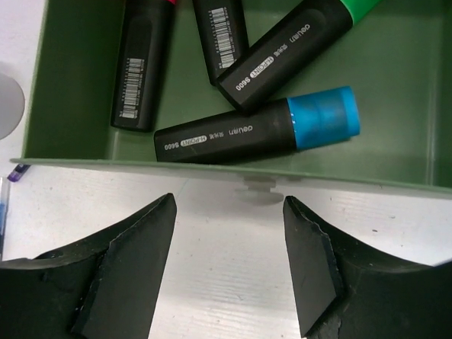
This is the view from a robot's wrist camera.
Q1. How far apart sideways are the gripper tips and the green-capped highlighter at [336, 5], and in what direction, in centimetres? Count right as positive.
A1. 5.3

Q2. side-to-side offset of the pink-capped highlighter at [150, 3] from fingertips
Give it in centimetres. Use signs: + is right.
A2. -4.3

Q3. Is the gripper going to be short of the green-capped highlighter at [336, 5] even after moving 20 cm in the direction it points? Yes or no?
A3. no

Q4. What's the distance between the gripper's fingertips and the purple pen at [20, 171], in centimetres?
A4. 30.2

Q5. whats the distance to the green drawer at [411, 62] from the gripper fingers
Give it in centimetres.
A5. 12.3

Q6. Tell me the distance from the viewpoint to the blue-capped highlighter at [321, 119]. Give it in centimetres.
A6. 14.5

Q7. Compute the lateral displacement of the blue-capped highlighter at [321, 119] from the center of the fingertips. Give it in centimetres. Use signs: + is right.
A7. 4.5

